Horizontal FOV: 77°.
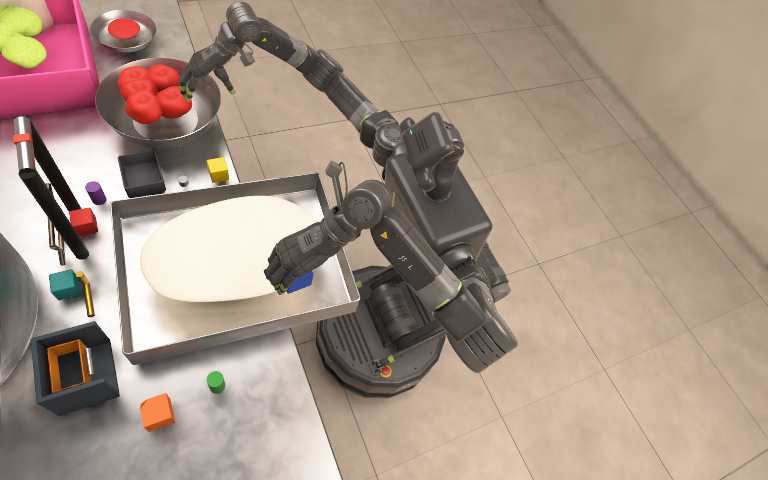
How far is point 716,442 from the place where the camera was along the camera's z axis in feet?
7.31

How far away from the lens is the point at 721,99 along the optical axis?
2.86 m

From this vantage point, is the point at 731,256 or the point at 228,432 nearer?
the point at 228,432

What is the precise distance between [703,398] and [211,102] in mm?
2533

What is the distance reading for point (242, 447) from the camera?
1076 mm

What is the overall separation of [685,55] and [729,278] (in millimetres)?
1379

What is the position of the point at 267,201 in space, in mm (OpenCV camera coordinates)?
(-311, -103, 1295)

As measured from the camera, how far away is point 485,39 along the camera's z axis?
3517 millimetres

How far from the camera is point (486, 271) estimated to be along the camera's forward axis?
168.7 centimetres

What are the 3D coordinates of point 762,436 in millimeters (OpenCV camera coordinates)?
(1788, 928, 2288)

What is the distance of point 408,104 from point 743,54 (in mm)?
1884

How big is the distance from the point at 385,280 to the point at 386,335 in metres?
0.21

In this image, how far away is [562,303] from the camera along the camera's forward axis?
245.9 centimetres

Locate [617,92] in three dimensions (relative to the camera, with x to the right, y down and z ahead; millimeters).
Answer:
(1679, -1061, 3484)

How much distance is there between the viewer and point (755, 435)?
7.493 feet

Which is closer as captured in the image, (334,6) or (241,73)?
(241,73)

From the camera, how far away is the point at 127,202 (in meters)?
1.26

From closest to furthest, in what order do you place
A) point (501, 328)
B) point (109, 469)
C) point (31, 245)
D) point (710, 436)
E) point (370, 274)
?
point (501, 328) < point (109, 469) < point (31, 245) < point (370, 274) < point (710, 436)

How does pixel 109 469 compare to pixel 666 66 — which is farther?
pixel 666 66

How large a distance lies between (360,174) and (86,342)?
1748mm

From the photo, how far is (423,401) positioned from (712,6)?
108.26 inches

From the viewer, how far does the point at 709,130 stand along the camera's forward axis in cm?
296.5

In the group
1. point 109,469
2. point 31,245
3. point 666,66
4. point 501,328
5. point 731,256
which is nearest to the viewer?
point 501,328
